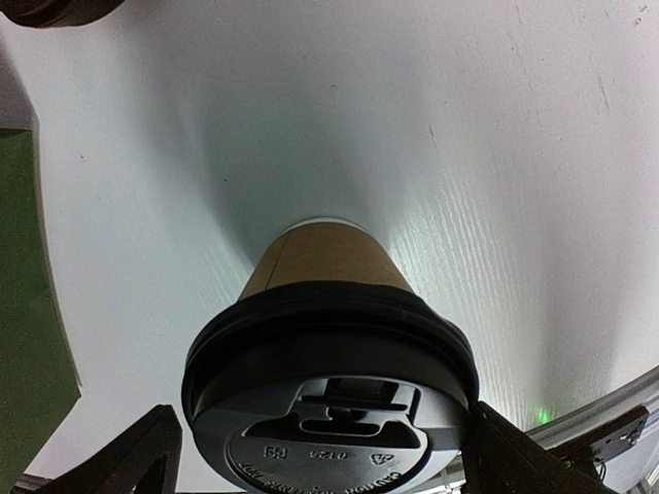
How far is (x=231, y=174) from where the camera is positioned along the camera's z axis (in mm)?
157

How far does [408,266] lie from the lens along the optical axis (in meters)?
0.174

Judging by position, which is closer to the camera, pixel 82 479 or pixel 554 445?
pixel 82 479

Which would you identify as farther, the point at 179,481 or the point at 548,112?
the point at 179,481

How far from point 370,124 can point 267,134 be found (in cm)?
4.5

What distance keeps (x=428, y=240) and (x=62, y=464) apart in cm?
50.0

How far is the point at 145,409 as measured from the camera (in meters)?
0.233

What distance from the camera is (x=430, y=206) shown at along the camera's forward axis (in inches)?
6.32

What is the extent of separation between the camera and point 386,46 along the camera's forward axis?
132 mm

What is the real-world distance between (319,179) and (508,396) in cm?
20.0

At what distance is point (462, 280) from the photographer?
17.6 centimetres

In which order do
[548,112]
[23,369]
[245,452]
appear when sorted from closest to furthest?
[245,452]
[548,112]
[23,369]

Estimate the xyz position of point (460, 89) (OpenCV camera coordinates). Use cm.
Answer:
(6.1, -7.0, 13.7)

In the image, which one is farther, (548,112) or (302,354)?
(548,112)

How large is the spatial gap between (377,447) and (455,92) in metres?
0.140

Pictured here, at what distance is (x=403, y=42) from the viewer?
131 mm

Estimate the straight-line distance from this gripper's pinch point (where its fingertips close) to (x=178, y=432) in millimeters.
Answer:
45

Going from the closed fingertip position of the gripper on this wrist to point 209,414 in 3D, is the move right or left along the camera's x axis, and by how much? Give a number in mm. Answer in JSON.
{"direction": "left", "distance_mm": 25}

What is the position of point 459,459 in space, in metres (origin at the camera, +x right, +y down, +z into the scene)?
(0.116, 0.179, 0.247)

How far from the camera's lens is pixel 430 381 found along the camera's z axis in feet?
0.233

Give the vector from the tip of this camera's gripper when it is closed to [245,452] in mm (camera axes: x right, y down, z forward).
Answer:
(-19, 1, -13)

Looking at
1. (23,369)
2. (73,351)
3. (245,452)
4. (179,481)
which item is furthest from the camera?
(179,481)

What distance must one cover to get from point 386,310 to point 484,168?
0.365 ft

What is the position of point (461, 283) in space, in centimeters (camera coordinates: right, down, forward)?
(7.4, 1.9, 17.7)

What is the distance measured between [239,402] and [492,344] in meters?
0.175

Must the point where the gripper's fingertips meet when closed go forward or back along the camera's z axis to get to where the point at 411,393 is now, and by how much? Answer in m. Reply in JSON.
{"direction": "back", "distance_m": 0.020}

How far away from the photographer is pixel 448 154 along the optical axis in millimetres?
150
